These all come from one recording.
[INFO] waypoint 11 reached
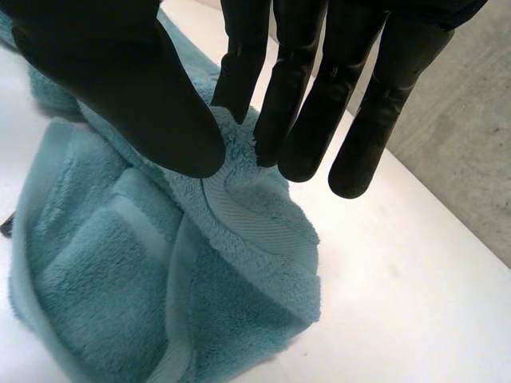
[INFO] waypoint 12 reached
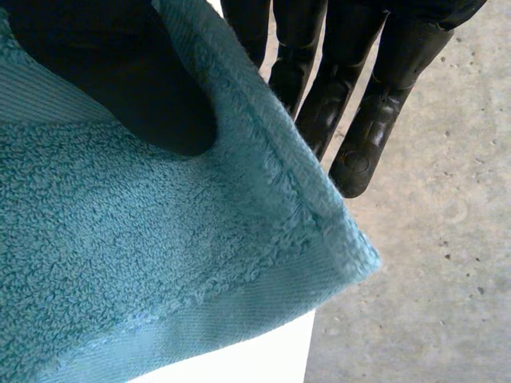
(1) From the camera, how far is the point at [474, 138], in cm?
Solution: Estimated at 43.2cm.
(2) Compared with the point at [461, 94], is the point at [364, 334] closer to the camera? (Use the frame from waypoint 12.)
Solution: no
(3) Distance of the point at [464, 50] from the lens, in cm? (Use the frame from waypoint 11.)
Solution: Roughly 56.9cm from the viewpoint.
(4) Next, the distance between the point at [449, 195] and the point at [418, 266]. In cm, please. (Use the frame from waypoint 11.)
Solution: About 25.4cm.
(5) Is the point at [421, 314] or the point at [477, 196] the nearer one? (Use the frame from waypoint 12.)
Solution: Looks like the point at [477, 196].
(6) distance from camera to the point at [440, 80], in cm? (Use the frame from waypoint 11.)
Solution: 60.0cm, roughly.
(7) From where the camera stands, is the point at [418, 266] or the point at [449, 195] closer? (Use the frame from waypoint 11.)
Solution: The point at [418, 266].
